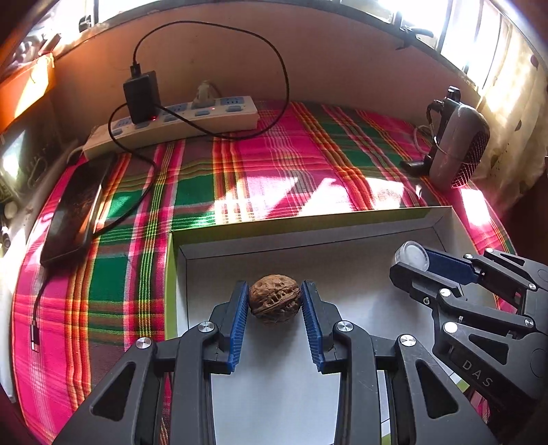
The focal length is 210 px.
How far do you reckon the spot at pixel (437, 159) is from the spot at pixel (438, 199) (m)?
Close to 0.053 meters.
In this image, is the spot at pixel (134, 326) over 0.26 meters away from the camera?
no
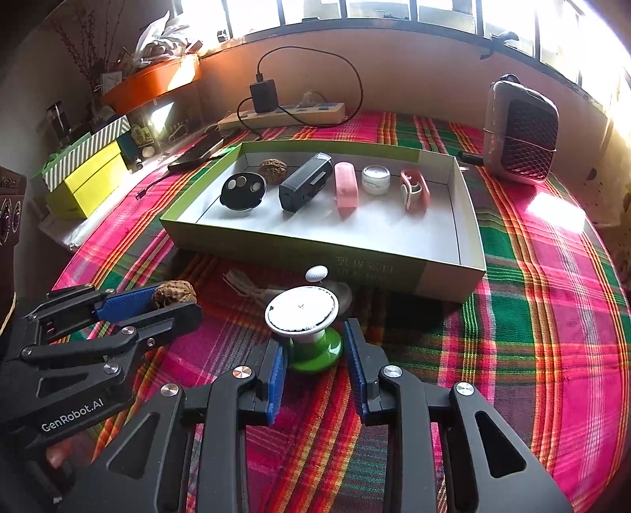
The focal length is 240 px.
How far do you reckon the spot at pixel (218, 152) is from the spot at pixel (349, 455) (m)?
Close to 0.417 meters.
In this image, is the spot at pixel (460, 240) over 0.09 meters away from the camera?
yes
